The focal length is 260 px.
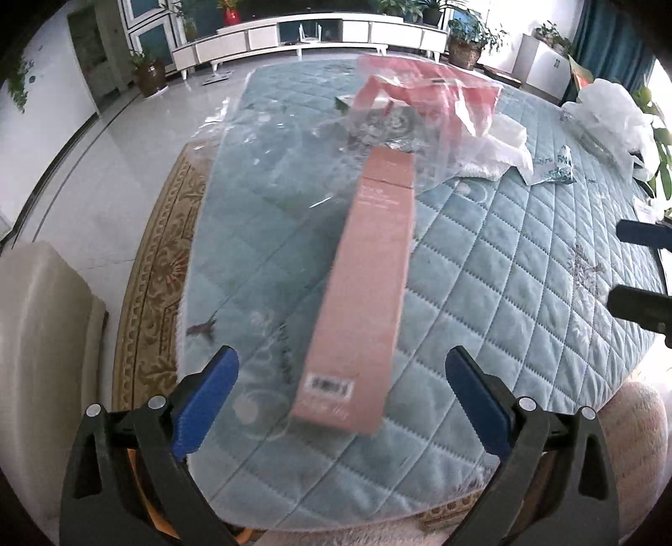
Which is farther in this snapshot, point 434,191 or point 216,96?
point 216,96

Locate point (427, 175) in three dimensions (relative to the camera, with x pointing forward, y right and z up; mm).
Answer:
(209, 80, 91)

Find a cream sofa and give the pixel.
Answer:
(38, 336)

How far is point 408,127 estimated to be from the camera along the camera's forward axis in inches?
6.10

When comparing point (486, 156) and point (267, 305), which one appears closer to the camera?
point (267, 305)

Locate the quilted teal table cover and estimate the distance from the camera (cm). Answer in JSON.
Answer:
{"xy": [524, 261], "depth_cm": 17.5}

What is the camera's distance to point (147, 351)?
1.898 ft

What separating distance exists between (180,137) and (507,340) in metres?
1.627

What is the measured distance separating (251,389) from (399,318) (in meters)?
0.092

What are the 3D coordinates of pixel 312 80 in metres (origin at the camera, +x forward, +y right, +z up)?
(0.329, -0.040, 0.319)

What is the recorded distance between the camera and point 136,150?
111.0 cm

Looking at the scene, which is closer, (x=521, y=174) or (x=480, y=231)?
(x=480, y=231)

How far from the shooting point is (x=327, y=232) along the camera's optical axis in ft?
0.597

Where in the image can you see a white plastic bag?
(608, 117)

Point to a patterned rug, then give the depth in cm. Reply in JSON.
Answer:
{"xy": [155, 269], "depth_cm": 70.3}

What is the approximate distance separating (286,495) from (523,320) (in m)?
0.194

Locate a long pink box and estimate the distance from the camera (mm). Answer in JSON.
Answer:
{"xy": [365, 289], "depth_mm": 122}

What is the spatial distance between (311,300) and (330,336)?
2.00 inches

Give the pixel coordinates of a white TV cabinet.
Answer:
(311, 38)

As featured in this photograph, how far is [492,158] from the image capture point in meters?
0.203

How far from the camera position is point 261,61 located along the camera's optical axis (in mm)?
1773

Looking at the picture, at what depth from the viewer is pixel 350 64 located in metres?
0.384

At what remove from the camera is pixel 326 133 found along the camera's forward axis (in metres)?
0.244
